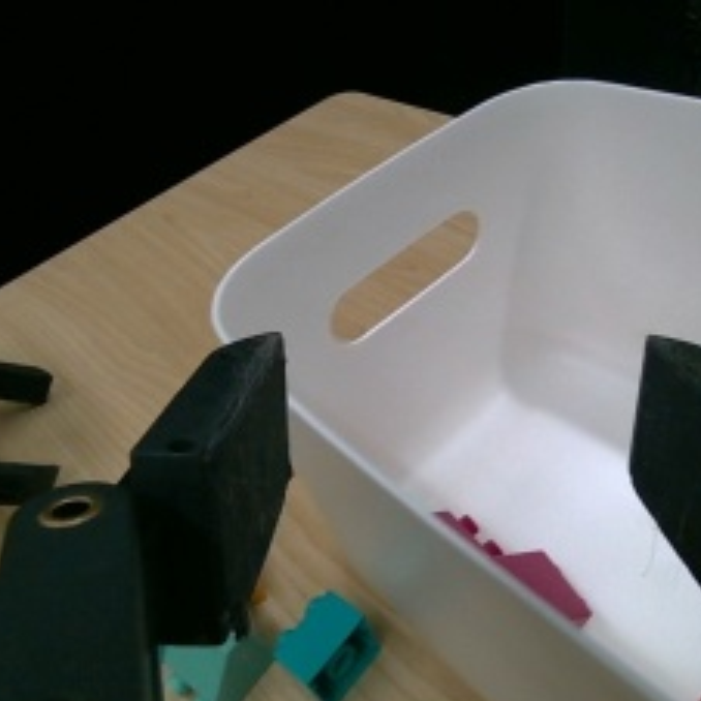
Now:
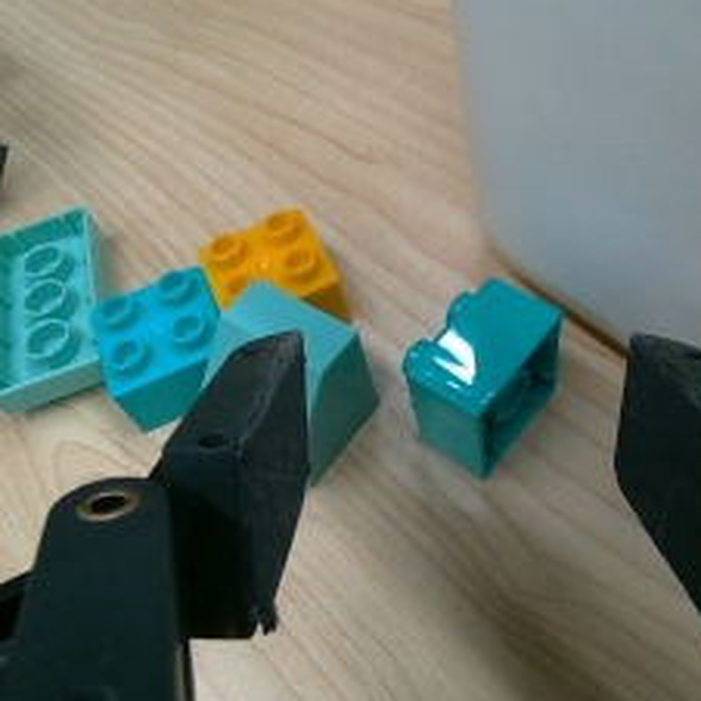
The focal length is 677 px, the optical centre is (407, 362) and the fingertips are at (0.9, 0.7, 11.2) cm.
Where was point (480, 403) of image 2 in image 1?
[314, 670]
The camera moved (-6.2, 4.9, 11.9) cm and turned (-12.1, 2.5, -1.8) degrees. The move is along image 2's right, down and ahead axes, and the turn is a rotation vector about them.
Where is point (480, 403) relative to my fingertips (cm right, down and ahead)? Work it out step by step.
Match in image 1: (314, 670)
Lens distortion: small
Corrected for the turn = (314, 670) rotated by (12.1, -2.5, 1.8) degrees = (284, 509)
Parallax in x = 284 - 480 = -196 px
Pixels from centre = 284 - 407 = -123 px
Depth = (focal length × move right - pixels from centre × move ahead) / parallax = (677 × (-6.2) - (-123) × 11.9) / (-196) = (-4197.4 - (-1463.7)) / (-196) = -2733.7 / (-196) = 13.9 cm
Right of the camera = (x - centre x) × depth / focal length = (480 - 407) × 13.9 / 677 = 1.5 cm
Down from the camera = (y - centre y) × depth / focal length = (403 - 362) × 13.9 / 677 = 0.8 cm
From the fingertips = (right, down, depth) - fingertips = (1.5, 0.8, 13.9) - (0.9, 0.7, 11.2) = (0.6, 0.1, 2.7) cm
Would the fingertips close on that exact spot? no
